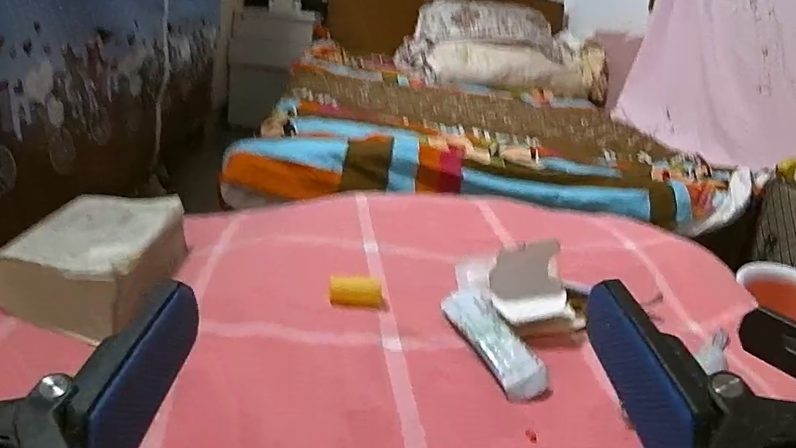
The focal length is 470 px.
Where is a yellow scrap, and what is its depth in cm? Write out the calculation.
Location: (355, 292)
Edge pixels: (327, 290), (384, 293)
Span in pixels = sqrt((384 - 327)**2 + (293 - 290)**2) = 57 px
Physical span ~ 3.0 cm
Depth = focal length * physical span / span in pixels = 470 * 3.0 / 57 = 24.7 cm
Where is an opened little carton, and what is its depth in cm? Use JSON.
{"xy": [527, 288], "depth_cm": 24.5}
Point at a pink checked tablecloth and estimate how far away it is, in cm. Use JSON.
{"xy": [320, 431], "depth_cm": 15.8}
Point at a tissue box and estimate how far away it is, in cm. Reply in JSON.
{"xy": [86, 265], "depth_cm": 19.2}
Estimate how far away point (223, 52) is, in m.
1.984
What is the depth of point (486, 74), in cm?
204.2
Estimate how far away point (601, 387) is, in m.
0.189
